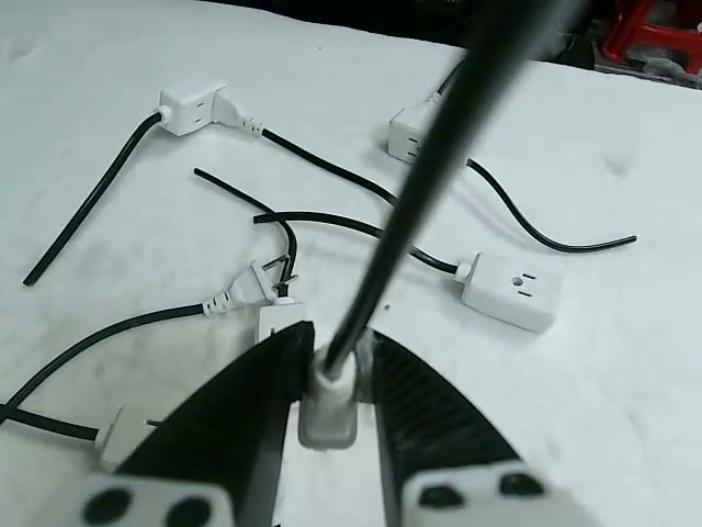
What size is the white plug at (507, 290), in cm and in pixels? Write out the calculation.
Physical size ≈ 5.4 cm
Edges: (456, 275), (557, 306)
Size in pixels = sqrt((557 - 456)^2 + (306 - 275)^2) = 106 px
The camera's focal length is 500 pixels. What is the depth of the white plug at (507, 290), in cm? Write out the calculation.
Distance from the camera = focal length * physical size / size in pixels = 500 * 5.4 / 106 = 25.5 cm
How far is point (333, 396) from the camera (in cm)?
12.0
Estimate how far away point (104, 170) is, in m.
0.334
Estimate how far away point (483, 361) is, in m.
0.260
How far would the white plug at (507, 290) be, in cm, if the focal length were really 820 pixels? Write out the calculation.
Distance from the camera = focal length * physical size / size in pixels = 820 * 5.4 / 106 = 41.8 cm
